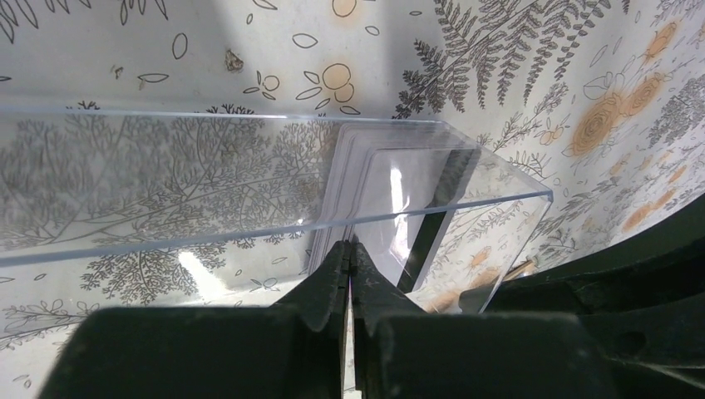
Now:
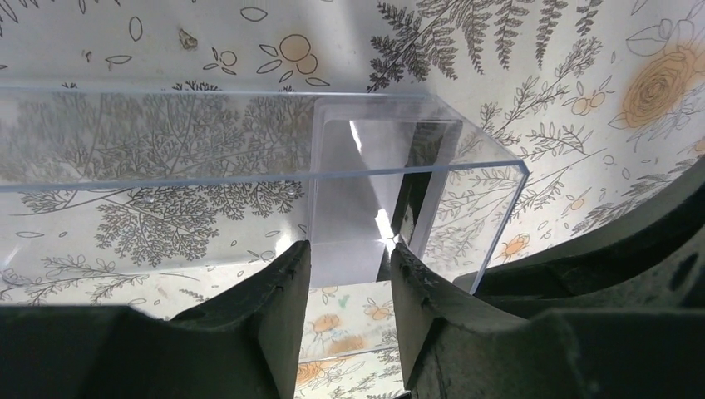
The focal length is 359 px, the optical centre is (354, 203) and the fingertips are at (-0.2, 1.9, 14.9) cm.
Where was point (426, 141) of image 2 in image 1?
[452, 168]
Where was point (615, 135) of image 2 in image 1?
[564, 161]
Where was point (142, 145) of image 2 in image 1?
[161, 172]
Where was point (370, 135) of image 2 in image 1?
[408, 163]
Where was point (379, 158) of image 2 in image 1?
[414, 186]
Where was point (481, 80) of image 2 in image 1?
[482, 113]
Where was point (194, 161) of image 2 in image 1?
[214, 188]
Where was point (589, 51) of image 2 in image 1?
[559, 94]
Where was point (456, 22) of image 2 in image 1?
[472, 62]
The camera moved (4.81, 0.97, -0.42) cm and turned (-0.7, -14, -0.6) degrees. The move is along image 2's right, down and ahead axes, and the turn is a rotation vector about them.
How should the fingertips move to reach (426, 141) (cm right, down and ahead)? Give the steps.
Same point in image 1: (452, 168)
Lens distortion: small
Without the rotation = (452, 168) rotated by (0.7, 14, 0.6) degrees = (556, 161)
Parallax in x = 556 − 426 = 130 px
Pixels from centre = 556 − 354 = 202 px
Depth = (focal length × move right − pixels from centre × move ahead) ÷ parallax = (359 × 4.81 − 202 × (-0.42)) ÷ 130 = (1726.79 − (-84.84)) ÷ 130 = 1811.63 ÷ 130 = 13.9 cm
Right of the camera = (x − centre x) × depth ÷ focal length = (426 − 354) × 13.9 ÷ 359 = 2.8 cm
Down from the camera = (y − centre y) × depth ÷ focal length = (141 − 203) × 13.9 ÷ 359 = -2.4 cm
Offset = (right, down, depth) − fingertips = (2.8, -2.4, 13.9) − (-0.2, 1.9, 14.9) = (3.0, -4.3, -1.0) cm
Is that point where the fingertips would close? no
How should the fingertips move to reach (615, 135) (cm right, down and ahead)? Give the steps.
Same point in image 1: (564, 161)
Lens distortion: small
Without the rotation = (564, 161) rotated by (0.7, 14, 0.6) degrees = (706, 151)
Parallax in x = 706 − 615 = 91 px
Pixels from centre = 706 − 354 = 352 px
Depth = (focal length × move right − pixels from centre × move ahead) ÷ parallax = (359 × 4.81 − 352 × (-0.42)) ÷ 91 = (1726.79 − (-147.84)) ÷ 91 = 1874.63 ÷ 91 = 20.6 cm
Right of the camera ≈ 15.2 cm
Down from the camera ≈ -4.0 cm
Offset = (right, down, depth) − fingertips = (15.2, -4.0, 20.6) − (-0.2, 1.9, 14.9) = (15.4, -5.9, 5.7) cm
Is that point where the fingertips would close? no
